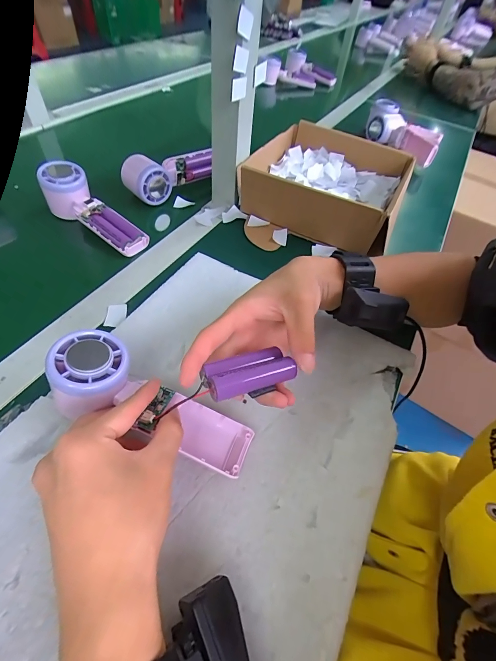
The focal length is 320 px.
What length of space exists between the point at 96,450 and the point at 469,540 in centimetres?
23.8

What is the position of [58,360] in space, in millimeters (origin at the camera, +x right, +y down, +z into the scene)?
(-140, 22, 234)

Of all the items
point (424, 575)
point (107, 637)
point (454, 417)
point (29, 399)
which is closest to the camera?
point (107, 637)

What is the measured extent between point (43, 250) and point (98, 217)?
10.7 centimetres

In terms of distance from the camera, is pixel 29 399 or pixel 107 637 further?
pixel 29 399

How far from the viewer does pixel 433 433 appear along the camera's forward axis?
3.473 feet

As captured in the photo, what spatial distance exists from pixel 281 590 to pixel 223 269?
306 millimetres

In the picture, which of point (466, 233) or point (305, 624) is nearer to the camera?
point (305, 624)

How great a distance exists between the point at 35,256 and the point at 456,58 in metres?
1.94

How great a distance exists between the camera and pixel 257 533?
228 mm

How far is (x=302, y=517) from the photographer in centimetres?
23.6

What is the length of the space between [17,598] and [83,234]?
0.41 meters

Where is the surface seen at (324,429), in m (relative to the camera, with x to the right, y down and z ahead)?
(0.068, 0.087, 0.279)

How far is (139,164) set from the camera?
462 millimetres

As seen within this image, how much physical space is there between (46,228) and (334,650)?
0.55m

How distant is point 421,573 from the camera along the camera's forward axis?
314 millimetres

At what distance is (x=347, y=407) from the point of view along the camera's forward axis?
0.29 m

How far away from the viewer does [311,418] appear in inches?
11.19

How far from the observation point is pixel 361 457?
0.26m

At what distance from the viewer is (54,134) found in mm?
623

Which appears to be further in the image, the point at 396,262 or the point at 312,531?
the point at 396,262

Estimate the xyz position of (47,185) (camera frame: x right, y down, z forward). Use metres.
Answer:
(-0.254, -0.183, 0.402)

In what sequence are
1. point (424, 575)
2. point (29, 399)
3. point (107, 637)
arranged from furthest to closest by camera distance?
1. point (424, 575)
2. point (29, 399)
3. point (107, 637)
